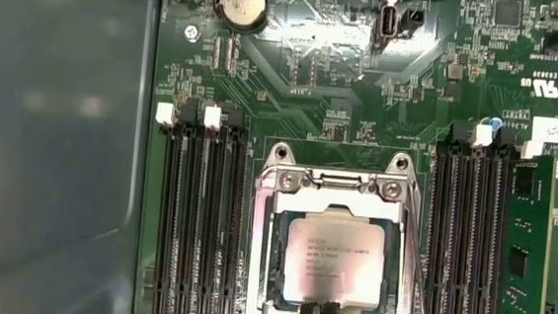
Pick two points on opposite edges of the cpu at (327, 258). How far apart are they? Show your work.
Physical size ≈ 4.4 cm
Edges: (285, 255), (383, 262)
Size in pixels = √((383 - 285)² + (262 - 255)²) = 98 px
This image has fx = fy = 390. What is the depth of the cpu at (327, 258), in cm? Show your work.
Distance from the camera = focal length · physical size / size in pixels = 390 · 4.4 / 98 = 17.5 cm
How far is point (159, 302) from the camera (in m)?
0.181
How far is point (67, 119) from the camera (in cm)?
12.6
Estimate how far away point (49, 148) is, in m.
0.118
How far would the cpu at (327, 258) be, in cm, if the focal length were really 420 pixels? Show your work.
Distance from the camera = focal length · physical size / size in pixels = 420 · 4.4 / 98 = 18.9 cm
